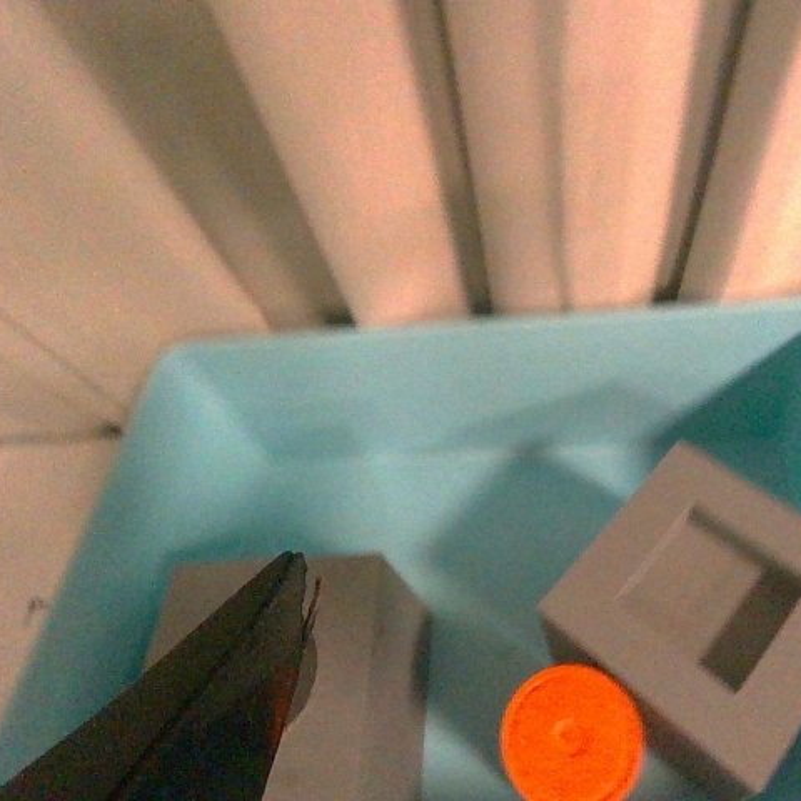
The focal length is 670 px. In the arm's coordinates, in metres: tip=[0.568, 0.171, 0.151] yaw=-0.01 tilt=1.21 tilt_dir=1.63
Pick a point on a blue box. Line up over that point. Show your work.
Blue box: at (473, 449)
Spot straight below the gripper: (590, 756)
Offset right in the picture ≈ -0.056 m
Offset up in the picture ≈ 0.168 m
Picture right, in the arm's axes = (cos(yaw), sin(yaw)) = (cos(-0.01), sin(-0.01)) = (1.000, -0.010)
Picture up, in the arm's axes = (-sin(yaw), cos(yaw)) = (0.010, 1.000)
Move = offset right × picture right + offset up × picture up = -0.056 × (1.000, -0.010) + 0.168 × (0.010, 1.000) = (-0.054, 0.169) m
Target = tip + move = (0.568, 0.171) + (-0.054, 0.169) = (0.514, 0.340) m
Distance to move = √((-0.054)² + 0.169²) = 0.177 m
Already lined up (within 0.02 m)? 0.177 ≥ 0.02, so no
